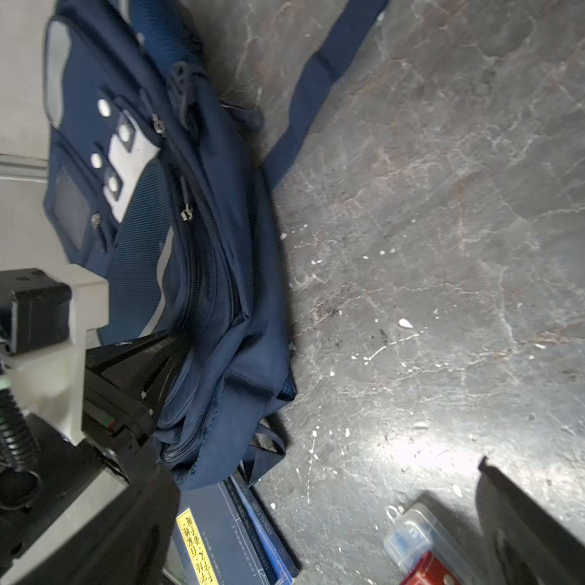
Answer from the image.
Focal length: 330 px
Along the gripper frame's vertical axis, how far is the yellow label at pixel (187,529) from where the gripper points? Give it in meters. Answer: Down 0.338 meters
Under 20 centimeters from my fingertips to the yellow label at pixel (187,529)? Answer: No
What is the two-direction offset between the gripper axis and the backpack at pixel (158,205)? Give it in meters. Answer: Left 0.140 meters, up 0.029 meters
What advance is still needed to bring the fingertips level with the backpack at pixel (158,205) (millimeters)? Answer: Around 198 millimeters
